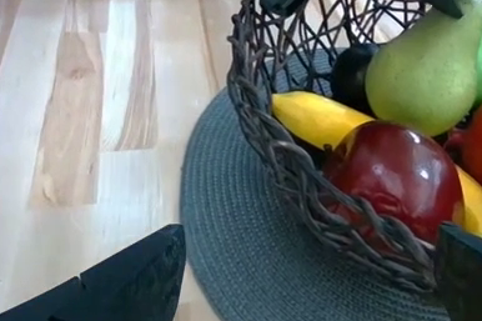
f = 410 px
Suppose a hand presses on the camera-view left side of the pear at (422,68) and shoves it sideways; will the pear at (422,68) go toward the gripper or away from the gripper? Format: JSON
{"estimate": "away from the gripper"}

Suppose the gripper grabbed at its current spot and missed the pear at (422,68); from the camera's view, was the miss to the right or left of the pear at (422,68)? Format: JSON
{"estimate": "left"}

